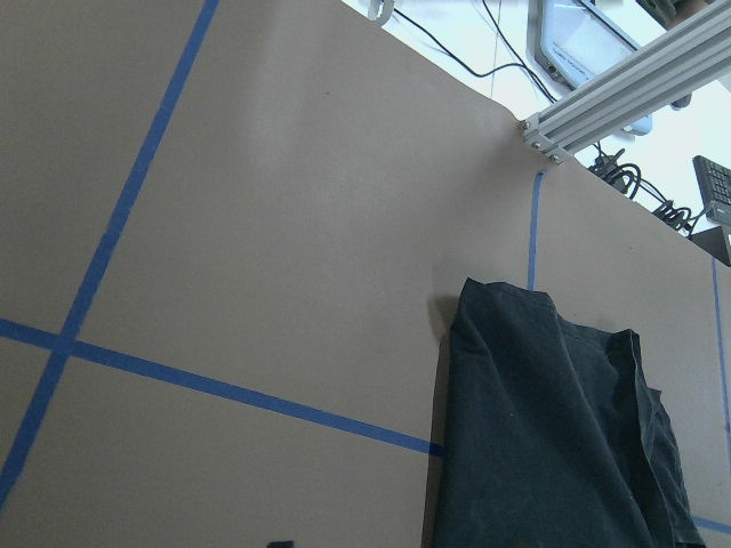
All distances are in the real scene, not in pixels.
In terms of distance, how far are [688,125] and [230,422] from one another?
1200 mm

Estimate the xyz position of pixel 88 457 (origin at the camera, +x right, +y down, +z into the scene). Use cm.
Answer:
(-16.6, 10.8, 31.7)

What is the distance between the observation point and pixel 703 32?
18.45 inches

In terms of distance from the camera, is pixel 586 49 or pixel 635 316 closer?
pixel 635 316

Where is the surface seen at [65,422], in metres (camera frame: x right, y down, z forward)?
(-0.179, 0.087, 0.315)

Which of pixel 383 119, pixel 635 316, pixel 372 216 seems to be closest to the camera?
pixel 372 216

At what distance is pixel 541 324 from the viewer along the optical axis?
505mm

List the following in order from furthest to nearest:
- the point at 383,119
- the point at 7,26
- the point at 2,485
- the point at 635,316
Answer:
1. the point at 635,316
2. the point at 383,119
3. the point at 7,26
4. the point at 2,485

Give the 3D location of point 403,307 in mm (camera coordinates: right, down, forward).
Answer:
(34, 27, 476)

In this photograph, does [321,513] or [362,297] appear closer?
[321,513]

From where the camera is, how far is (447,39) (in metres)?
0.78

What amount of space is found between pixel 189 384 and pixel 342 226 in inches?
7.26

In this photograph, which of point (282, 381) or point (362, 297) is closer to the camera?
point (282, 381)

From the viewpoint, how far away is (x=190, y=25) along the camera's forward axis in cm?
43.4

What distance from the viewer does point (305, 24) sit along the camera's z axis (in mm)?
501

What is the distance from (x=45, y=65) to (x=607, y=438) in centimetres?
60.4

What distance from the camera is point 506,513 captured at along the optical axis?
0.46m

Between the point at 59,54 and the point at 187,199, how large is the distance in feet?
0.43

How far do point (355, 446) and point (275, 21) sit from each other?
1.245 ft

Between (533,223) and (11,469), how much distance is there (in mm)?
530

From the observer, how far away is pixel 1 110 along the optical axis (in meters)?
0.34

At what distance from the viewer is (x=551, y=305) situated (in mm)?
521

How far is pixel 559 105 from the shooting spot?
1.956 feet
